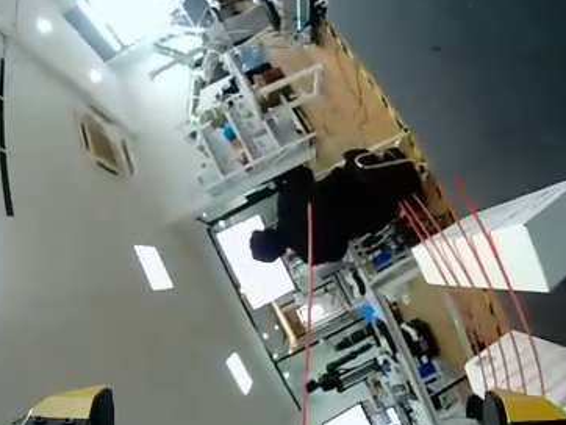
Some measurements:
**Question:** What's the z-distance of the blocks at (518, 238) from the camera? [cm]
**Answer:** 21.4 cm, roughly.

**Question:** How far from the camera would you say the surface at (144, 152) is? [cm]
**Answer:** The depth is 508.9 cm.

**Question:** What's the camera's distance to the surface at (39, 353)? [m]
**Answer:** I'd say 1.439 m.

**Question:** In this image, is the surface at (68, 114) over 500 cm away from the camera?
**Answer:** no

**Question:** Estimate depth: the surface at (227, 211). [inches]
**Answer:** It's 252.9 in away.

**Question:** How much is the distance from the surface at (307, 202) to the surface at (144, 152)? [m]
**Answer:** Estimated: 4.335 m.

